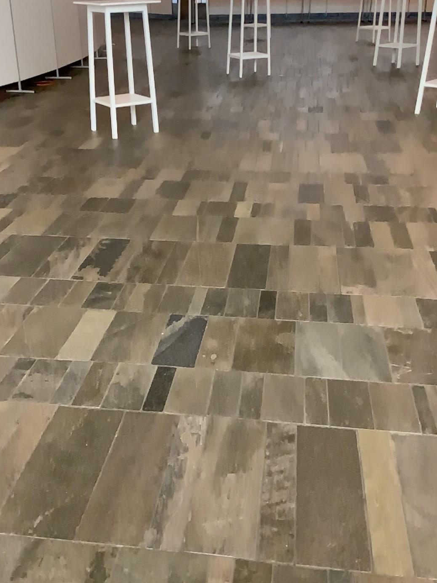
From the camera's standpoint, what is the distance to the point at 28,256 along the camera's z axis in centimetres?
367

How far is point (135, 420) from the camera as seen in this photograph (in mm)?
2358

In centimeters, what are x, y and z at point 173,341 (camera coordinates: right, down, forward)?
(-19, 21, 284)

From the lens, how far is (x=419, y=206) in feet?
14.4

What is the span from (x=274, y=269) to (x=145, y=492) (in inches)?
68.2

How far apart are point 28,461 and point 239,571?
0.80 meters

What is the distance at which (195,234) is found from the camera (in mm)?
3953

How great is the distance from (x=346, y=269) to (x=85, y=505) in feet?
6.60

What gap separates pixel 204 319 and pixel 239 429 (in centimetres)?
80

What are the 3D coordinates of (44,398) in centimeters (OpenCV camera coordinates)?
(-65, 40, 247)

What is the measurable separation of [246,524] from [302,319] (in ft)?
4.15

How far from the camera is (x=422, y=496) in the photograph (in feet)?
6.62

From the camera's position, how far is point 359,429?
230cm

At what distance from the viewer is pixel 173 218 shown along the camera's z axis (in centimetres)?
419

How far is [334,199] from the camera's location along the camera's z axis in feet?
14.8

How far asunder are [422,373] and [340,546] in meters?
0.98

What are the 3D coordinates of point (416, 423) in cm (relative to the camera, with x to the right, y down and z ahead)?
(68, 45, 233)

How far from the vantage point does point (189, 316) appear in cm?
304
